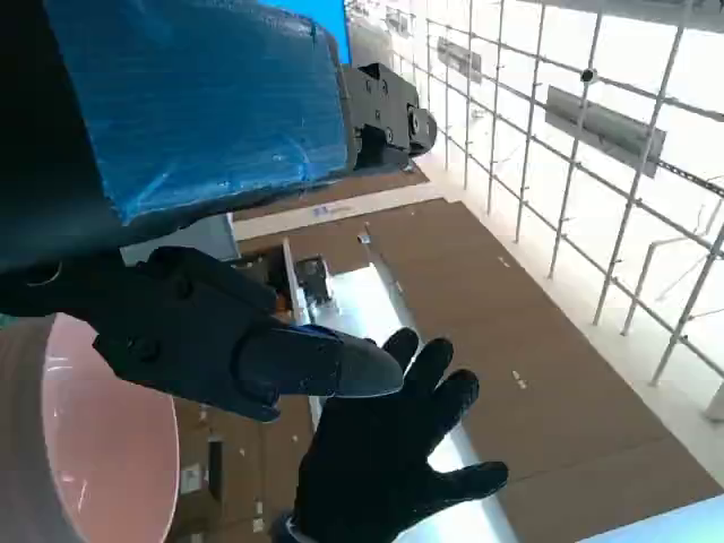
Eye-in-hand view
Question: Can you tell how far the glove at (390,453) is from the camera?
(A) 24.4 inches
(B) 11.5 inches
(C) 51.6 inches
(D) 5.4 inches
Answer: B

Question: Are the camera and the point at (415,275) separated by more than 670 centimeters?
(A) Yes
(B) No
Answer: B

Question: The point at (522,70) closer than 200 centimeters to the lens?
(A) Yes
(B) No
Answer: B

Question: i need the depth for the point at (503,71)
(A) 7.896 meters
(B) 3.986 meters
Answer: B

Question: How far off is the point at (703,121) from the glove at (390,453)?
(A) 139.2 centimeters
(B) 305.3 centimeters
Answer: B

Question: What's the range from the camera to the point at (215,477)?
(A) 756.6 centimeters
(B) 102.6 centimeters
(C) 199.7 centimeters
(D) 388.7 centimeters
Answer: C

